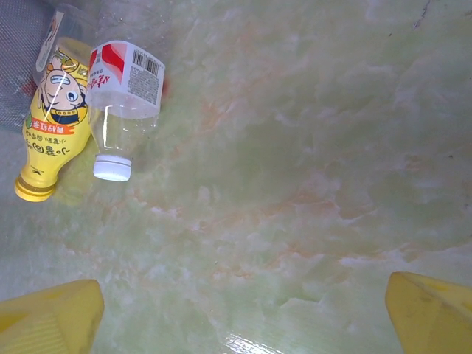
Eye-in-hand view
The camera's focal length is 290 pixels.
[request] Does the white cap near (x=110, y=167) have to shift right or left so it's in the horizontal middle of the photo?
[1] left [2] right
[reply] [2]
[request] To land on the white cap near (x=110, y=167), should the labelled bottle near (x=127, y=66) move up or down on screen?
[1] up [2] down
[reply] [2]
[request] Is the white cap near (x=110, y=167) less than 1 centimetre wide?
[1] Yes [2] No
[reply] [2]
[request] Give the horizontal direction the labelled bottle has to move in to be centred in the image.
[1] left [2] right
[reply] [2]
